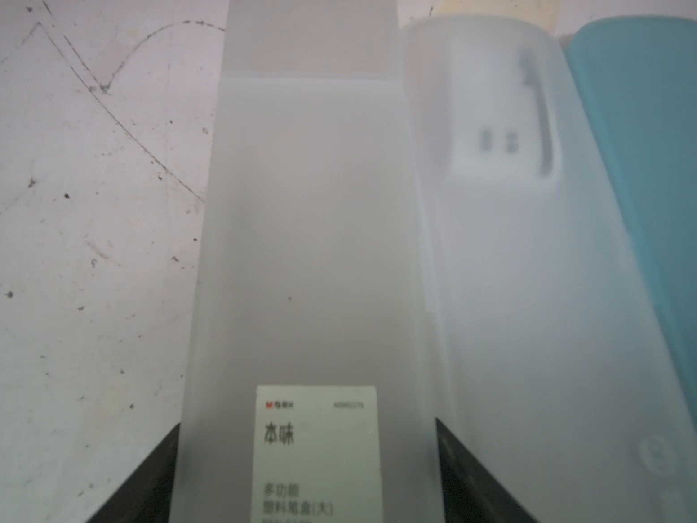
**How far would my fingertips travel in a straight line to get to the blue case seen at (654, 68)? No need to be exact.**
roughly 20 centimetres

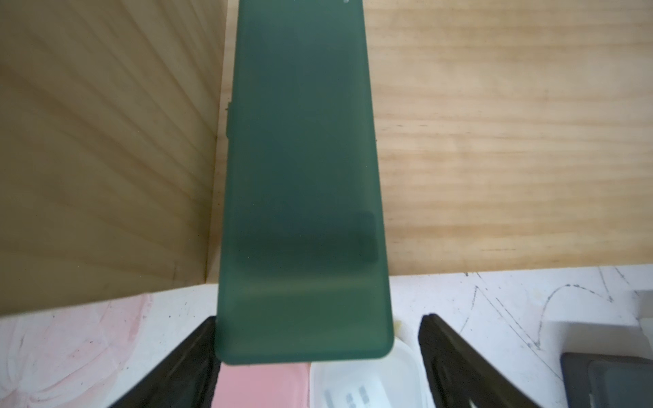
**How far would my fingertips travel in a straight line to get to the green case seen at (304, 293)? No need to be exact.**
roughly 2 centimetres

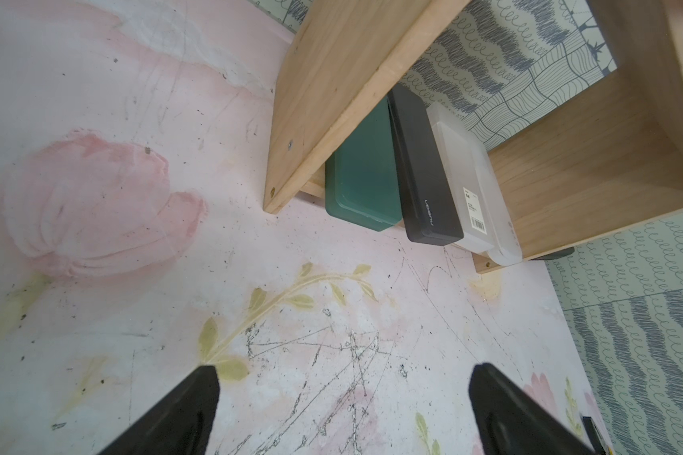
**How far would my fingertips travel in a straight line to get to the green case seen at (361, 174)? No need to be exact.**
roughly 17 centimetres

